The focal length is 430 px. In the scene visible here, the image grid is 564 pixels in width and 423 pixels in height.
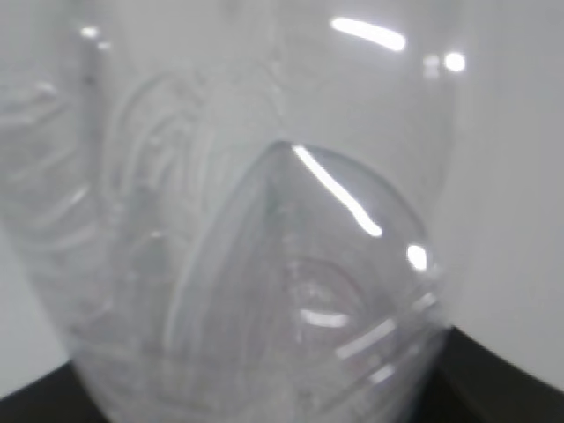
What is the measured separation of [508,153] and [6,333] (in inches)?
16.48

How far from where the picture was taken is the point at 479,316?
1.167ft

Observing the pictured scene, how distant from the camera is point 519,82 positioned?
395mm

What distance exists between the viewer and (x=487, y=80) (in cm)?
38.9

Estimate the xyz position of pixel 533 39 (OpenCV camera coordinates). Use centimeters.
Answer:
(22.6, -14.2, 39.5)

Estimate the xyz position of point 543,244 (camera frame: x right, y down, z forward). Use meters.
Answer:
(0.216, 0.041, 0.364)

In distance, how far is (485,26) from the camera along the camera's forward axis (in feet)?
1.286

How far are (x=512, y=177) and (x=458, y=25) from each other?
5.78 inches

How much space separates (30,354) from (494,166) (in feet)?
1.322

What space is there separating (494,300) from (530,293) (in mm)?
30

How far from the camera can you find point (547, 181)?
0.372 meters

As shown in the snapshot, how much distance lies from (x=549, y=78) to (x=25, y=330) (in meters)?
0.479

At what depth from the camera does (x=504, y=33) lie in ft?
1.302

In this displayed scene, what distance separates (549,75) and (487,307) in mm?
215

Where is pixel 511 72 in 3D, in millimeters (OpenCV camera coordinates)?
(206, -112, 396)

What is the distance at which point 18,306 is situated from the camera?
0.311 meters

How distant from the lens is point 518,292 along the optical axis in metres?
0.357

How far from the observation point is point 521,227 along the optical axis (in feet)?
1.201
